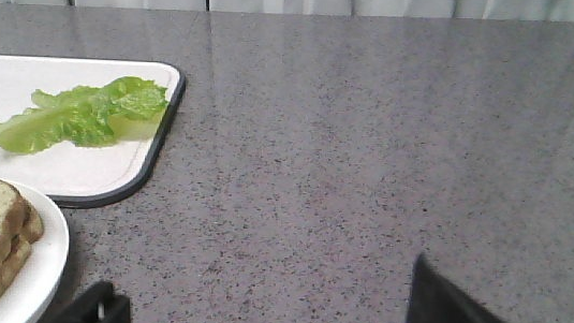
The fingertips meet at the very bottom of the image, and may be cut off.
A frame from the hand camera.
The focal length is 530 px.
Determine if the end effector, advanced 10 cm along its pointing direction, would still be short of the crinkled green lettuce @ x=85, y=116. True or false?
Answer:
True
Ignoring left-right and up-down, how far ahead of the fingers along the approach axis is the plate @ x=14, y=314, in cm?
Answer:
16.5 cm
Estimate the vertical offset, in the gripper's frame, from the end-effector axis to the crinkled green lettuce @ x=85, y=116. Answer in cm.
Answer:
Down 4.8 cm
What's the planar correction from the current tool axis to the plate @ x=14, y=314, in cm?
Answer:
Left 14.6 cm; down 11.9 cm
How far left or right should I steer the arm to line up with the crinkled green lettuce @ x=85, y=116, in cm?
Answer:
Left 15.6 cm
